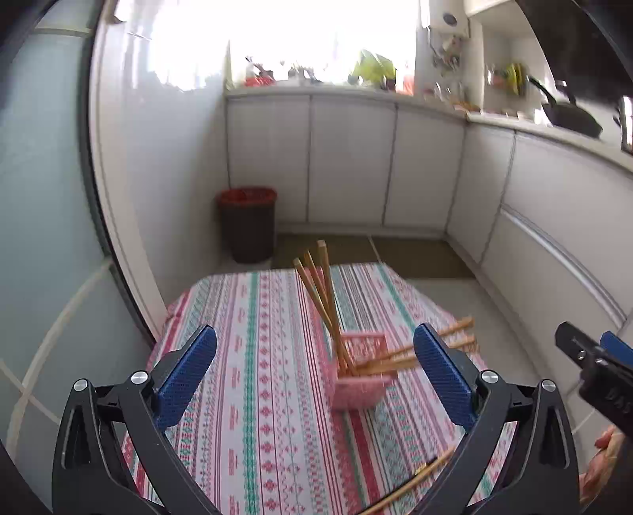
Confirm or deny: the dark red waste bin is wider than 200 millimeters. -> yes
